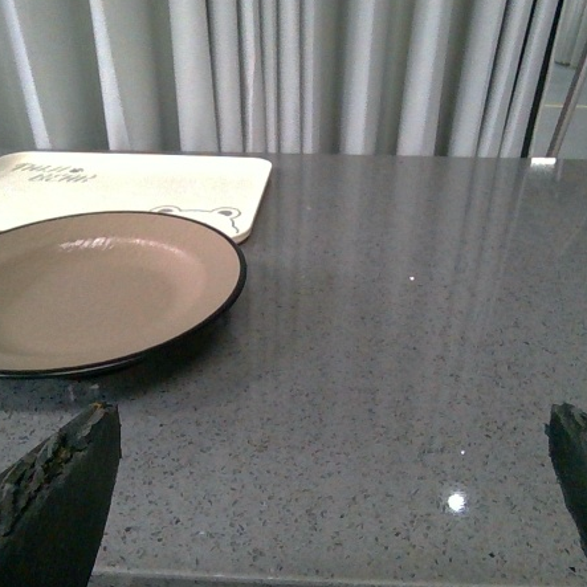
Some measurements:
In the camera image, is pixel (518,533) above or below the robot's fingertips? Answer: below
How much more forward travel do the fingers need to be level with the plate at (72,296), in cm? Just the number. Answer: 26.4
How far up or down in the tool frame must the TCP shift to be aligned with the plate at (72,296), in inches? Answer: 4.9 down
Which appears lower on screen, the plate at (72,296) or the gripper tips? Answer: the gripper tips
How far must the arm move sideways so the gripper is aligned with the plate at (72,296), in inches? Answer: 6.4 left
